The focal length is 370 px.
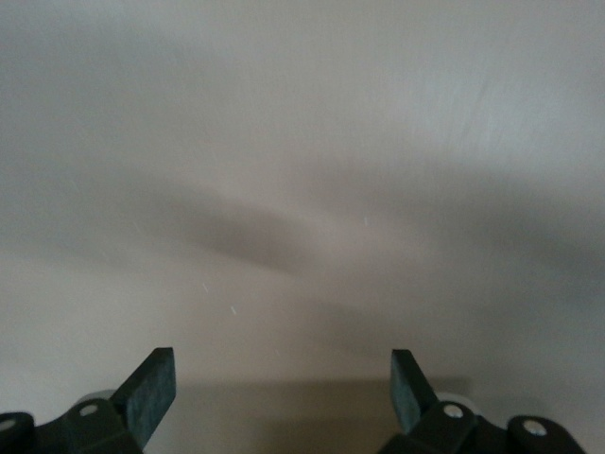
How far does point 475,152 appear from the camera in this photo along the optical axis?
226 mm

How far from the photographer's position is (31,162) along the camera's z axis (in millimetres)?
218

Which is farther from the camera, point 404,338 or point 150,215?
point 404,338

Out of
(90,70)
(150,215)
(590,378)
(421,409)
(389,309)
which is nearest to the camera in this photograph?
(421,409)

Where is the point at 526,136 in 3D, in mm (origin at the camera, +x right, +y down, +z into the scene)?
(136, -58, 224)

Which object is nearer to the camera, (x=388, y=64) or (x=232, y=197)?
(x=388, y=64)

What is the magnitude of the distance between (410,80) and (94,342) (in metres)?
0.277

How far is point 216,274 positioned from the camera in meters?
0.248

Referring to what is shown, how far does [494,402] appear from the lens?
299mm

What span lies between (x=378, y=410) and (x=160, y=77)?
0.287 m

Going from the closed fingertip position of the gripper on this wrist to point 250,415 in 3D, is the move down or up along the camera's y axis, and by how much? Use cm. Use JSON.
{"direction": "down", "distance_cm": 8.6}

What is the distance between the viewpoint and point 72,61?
0.200 metres

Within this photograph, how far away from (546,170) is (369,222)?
0.118 metres

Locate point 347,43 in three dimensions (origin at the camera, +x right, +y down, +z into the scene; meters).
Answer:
(0.023, -0.104, 0.202)

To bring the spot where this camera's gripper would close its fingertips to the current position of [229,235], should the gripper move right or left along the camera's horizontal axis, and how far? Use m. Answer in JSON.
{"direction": "left", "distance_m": 0.039}

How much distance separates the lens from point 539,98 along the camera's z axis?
0.710ft

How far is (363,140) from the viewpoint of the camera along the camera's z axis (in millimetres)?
221

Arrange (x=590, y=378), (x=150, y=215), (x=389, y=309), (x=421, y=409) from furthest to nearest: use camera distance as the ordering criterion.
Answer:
(x=590, y=378) → (x=389, y=309) → (x=150, y=215) → (x=421, y=409)

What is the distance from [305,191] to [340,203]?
0.078 feet

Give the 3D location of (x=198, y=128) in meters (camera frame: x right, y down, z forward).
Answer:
(-0.063, -0.060, 0.215)

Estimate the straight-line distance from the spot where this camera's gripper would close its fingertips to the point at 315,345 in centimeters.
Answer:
11.1

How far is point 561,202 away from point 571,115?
55 mm

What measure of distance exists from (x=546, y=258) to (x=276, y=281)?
0.621 ft

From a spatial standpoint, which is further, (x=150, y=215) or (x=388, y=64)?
(x=150, y=215)

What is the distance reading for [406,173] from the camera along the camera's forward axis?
9.02 inches

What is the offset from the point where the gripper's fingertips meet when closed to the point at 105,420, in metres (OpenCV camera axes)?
(-0.045, -0.009, -0.063)

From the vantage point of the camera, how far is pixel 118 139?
215 millimetres
